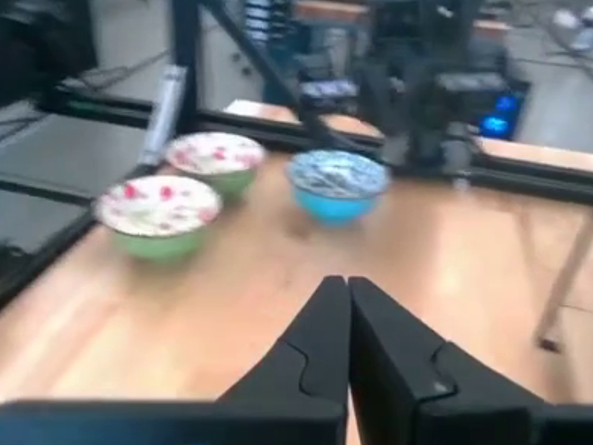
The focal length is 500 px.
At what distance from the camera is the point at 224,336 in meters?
0.47

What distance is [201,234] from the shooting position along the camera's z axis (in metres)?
0.57

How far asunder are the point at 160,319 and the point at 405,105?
29.7 cm

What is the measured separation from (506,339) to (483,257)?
0.496ft

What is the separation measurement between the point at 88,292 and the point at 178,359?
0.14m

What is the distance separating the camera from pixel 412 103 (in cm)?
42.2

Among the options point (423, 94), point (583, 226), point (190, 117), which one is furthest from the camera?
point (190, 117)

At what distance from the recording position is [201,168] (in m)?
0.71

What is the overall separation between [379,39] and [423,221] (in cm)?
30.0

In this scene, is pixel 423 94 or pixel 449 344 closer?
pixel 449 344

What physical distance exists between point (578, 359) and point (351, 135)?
54.0 cm

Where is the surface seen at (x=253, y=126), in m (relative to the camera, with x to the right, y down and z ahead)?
(-0.075, -0.167, 0.885)

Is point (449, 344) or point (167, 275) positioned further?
point (167, 275)

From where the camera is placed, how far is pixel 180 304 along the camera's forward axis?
19.80 inches

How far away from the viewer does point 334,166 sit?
2.299 ft

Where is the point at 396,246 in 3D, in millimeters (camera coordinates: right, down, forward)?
(122, 29, 616)

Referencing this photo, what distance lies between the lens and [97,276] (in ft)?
1.75

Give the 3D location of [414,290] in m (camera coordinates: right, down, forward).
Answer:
(0.127, 0.074, 0.543)

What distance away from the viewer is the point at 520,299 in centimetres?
53.2

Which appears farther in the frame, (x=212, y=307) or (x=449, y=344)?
(x=212, y=307)

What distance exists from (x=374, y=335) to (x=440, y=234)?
0.59 meters

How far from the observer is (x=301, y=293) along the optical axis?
526 millimetres

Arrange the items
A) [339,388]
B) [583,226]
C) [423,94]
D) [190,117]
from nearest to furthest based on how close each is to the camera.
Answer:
[339,388]
[423,94]
[583,226]
[190,117]
